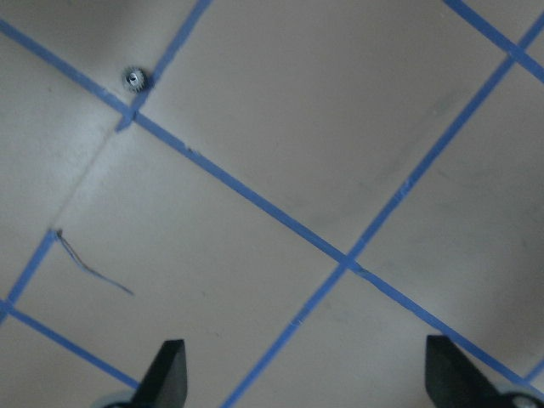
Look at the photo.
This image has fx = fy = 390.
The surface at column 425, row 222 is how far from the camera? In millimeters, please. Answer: 374
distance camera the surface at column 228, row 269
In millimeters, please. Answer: 386
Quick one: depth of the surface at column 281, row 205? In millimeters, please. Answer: 371
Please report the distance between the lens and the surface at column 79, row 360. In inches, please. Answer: 16.1
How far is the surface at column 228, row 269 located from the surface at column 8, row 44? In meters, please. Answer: 0.281
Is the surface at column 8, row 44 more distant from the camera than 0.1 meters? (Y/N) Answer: Y.
